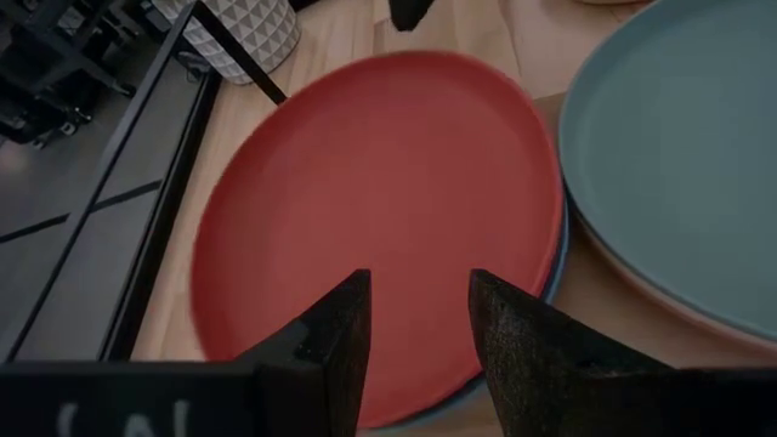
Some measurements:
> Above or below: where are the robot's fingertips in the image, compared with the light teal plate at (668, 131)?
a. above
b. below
b
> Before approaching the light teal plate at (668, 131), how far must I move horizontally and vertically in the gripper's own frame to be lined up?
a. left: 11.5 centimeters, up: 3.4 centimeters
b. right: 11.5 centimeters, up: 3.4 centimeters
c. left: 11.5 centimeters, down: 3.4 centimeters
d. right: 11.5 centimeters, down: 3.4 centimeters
b
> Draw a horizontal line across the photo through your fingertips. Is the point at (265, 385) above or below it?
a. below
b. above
a
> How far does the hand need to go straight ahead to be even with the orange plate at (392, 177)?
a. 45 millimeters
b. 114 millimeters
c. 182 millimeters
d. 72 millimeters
b
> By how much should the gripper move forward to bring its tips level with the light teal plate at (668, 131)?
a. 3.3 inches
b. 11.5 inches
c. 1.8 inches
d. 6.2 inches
a
